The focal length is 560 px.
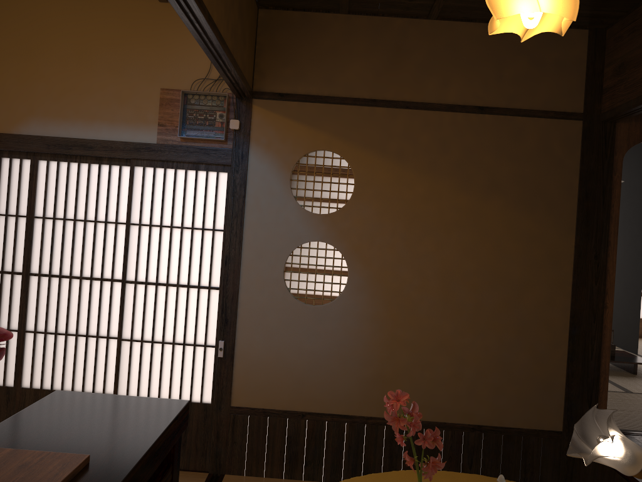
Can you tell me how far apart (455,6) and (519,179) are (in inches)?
45.4

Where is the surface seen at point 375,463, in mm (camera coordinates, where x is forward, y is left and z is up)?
(3579, -353, -1535)

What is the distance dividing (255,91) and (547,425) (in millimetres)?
2862

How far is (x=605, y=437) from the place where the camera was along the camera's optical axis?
148 centimetres

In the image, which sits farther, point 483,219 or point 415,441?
point 483,219

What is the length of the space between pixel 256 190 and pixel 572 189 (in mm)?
2043

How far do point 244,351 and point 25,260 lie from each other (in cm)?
158

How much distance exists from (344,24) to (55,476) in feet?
10.1

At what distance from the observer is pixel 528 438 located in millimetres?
3565

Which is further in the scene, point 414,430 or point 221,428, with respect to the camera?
point 221,428

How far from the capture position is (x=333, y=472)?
3.58 meters

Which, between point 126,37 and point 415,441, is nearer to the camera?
point 415,441

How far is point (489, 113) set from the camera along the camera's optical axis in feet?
11.8

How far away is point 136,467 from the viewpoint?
1462mm

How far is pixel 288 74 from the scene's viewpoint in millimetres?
3626

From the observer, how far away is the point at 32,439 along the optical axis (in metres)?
1.57

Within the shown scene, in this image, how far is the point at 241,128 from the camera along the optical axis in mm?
3617

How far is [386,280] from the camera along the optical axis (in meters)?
3.60

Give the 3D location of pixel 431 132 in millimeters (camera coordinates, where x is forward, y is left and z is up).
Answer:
(3604, -718, 597)

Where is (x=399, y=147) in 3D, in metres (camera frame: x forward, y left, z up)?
(3.61, -0.51, 0.50)

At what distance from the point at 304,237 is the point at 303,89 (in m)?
0.96
